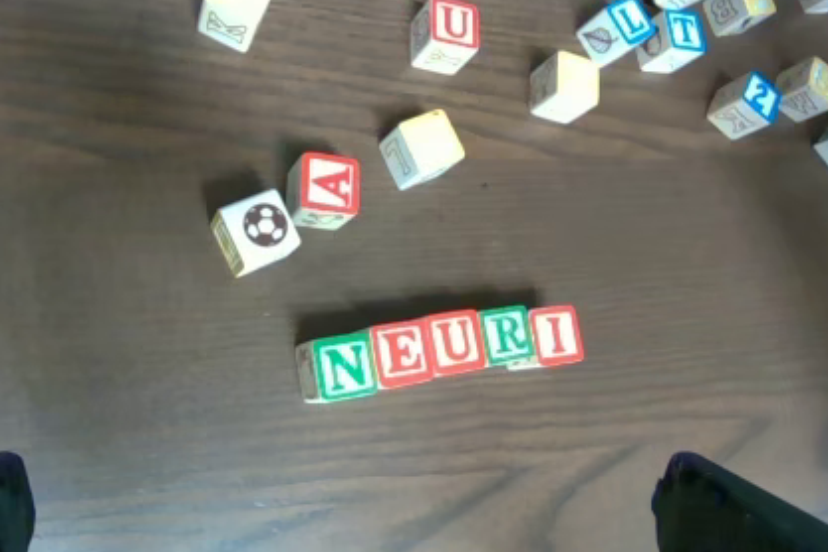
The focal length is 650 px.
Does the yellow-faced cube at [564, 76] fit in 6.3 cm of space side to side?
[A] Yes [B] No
[A]
